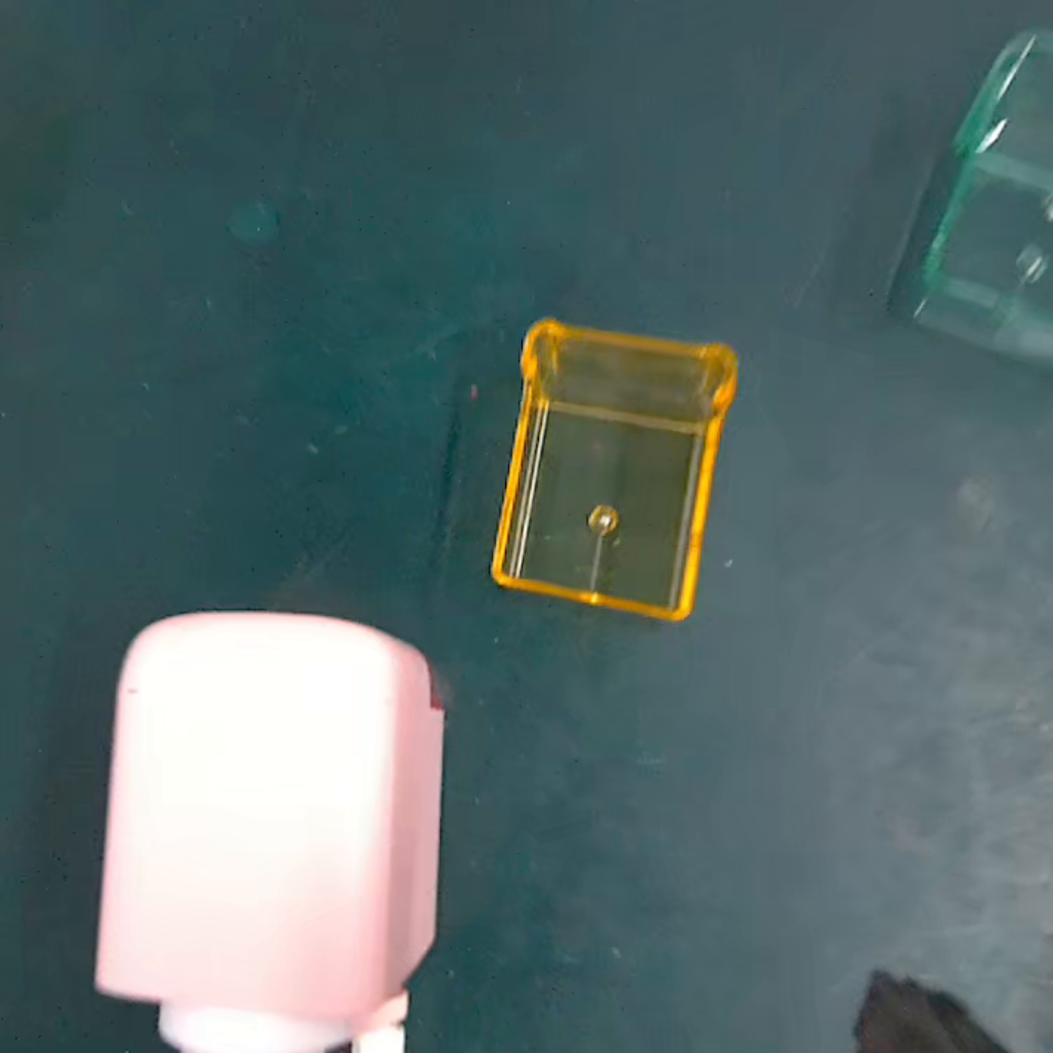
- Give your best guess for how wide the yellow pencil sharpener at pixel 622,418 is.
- approximately 0.050 m
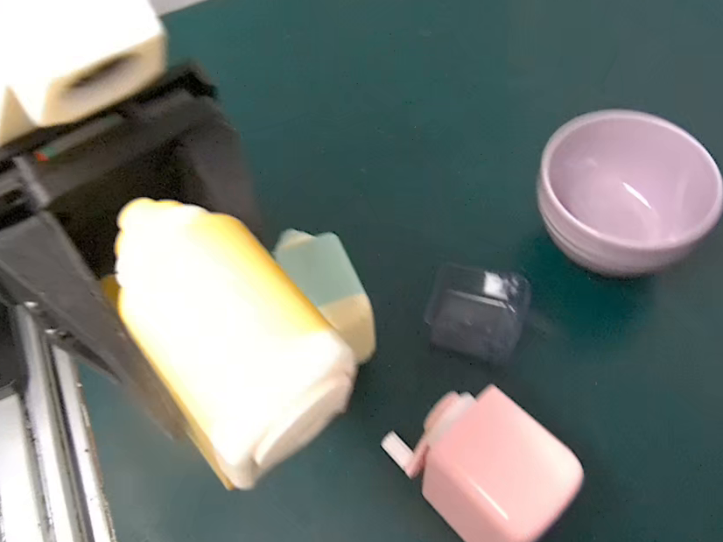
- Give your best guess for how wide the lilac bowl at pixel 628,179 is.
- approximately 0.115 m
